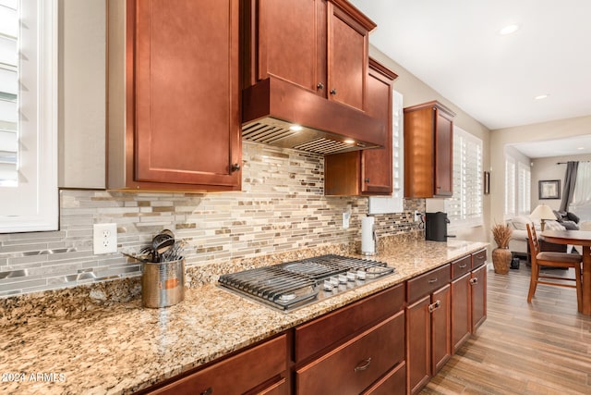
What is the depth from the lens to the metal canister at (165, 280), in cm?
118.1
